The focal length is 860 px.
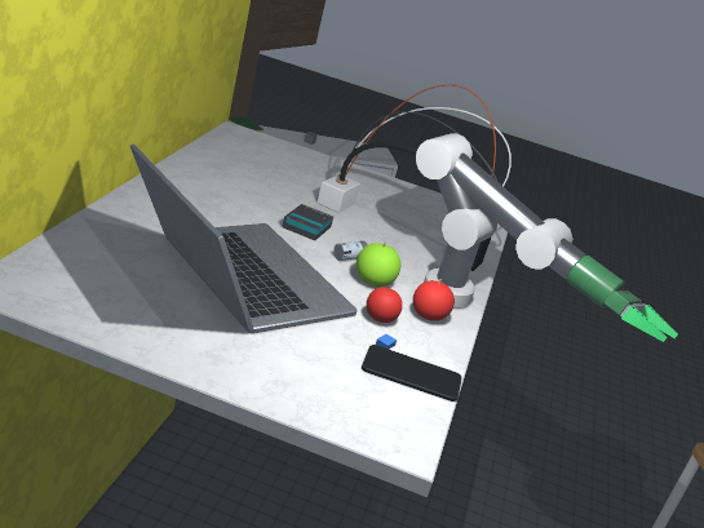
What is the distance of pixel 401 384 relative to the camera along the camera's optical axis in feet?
4.332

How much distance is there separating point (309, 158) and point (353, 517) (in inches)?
39.68

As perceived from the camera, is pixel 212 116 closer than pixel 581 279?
No

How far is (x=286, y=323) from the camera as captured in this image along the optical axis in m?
1.374

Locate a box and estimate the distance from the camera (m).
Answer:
(308, 222), 1.682 m

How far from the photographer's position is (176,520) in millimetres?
2205

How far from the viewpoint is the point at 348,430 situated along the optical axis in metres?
1.193

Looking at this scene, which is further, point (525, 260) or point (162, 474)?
point (162, 474)

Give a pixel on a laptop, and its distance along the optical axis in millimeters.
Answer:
(256, 260), 1527 millimeters

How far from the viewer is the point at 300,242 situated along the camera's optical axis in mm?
1659

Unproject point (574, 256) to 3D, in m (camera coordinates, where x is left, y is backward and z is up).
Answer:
(-0.373, -1.442, 0.013)

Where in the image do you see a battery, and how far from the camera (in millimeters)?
(348, 249), 1618 millimeters

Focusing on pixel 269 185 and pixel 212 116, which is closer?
pixel 269 185

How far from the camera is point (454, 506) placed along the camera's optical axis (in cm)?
250.8

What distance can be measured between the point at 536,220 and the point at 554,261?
0.079 meters

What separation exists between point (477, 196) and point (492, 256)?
1.134 ft

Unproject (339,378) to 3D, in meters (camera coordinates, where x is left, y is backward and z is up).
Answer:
(0.019, -1.295, -0.173)

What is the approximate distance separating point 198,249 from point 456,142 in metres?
0.496

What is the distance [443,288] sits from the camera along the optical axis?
4.888ft

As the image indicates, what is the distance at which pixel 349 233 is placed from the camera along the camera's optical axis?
1748 mm

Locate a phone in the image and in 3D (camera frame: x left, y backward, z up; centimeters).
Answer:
[412, 372], at (-9.5, -134.4, -17.0)
